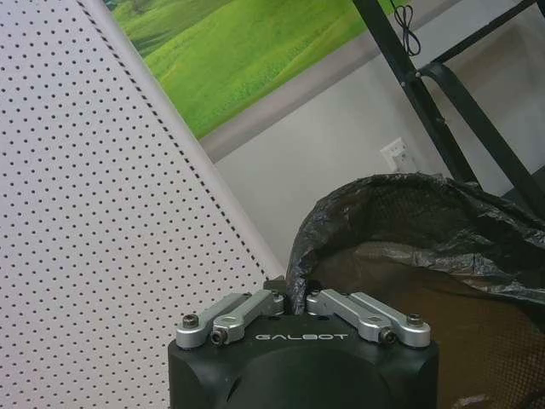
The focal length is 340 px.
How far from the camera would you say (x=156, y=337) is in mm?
512

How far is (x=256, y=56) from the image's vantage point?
1.004 m

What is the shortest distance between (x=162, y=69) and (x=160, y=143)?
1.965ft

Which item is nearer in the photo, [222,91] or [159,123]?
[159,123]

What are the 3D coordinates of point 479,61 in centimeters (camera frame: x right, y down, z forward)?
(67.2, -48.3, 108.4)

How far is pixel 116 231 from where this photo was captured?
49.3 centimetres

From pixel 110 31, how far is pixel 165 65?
0.527m

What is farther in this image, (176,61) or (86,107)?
(176,61)

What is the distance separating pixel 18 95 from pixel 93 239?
223mm

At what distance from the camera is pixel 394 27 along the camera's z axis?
3.405ft

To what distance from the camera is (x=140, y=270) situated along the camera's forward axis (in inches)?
19.75

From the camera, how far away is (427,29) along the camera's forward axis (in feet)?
3.470

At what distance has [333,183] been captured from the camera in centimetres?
105.7

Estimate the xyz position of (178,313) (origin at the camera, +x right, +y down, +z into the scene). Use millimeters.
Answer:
(-145, 160, 515)

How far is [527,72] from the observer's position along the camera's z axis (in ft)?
3.626

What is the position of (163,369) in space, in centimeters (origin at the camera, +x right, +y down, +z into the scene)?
(-17.0, 24.8, 51.9)

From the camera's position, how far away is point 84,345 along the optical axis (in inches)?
19.64

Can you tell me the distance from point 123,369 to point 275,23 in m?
0.972

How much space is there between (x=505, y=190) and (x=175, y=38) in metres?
1.162

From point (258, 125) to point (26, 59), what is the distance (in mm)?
636
